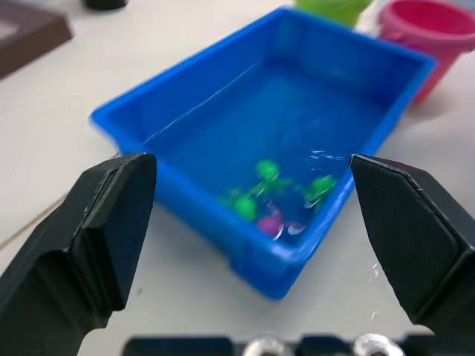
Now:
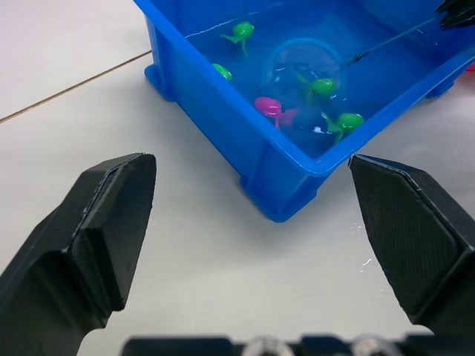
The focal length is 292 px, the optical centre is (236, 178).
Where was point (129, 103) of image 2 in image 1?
hidden
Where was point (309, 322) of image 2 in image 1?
out of view
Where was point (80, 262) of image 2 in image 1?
on the gripper
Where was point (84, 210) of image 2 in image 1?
on the gripper
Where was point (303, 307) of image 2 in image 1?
out of view
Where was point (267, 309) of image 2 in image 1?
out of view
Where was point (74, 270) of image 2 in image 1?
on the gripper
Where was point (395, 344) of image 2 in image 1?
on the gripper
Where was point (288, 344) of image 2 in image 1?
on the gripper
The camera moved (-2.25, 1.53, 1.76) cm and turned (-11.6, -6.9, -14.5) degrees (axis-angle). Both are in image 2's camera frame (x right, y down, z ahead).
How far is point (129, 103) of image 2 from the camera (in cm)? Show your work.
In image 1: hidden, so can't triangulate
Estimated depth ≈ 25.9 cm
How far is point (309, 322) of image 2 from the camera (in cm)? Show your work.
In image 1: out of view, so can't triangulate
Estimated depth ≈ 19.0 cm
